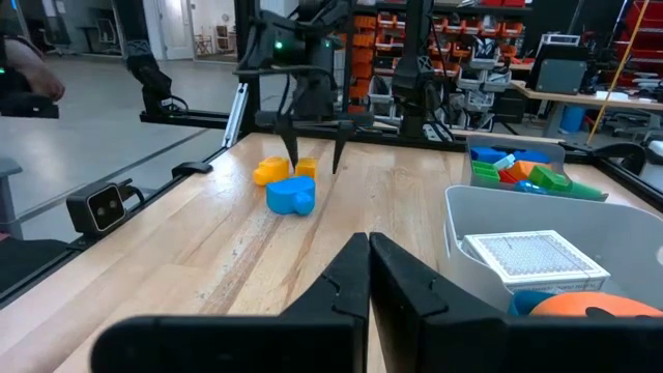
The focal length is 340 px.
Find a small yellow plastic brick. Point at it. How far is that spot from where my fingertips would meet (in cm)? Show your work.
Where the fingertips would meet: at (365, 245), depth ≈ 10.9 cm
Small yellow plastic brick: at (272, 171), depth ≈ 52.0 cm
Forward = object depth - fingertip depth = 52.0 - 10.9 = 41.1 cm
Right of the fingertips ≈ -10.3 cm
Down from the fingertips ≈ -4.4 cm
Distance = √(forward² + right² + down²) = √(41.1² + (-10.3)² + (-4.4)²) = 42.6 cm
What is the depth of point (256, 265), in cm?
35.2
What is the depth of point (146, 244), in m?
0.377
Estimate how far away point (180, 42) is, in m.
4.636
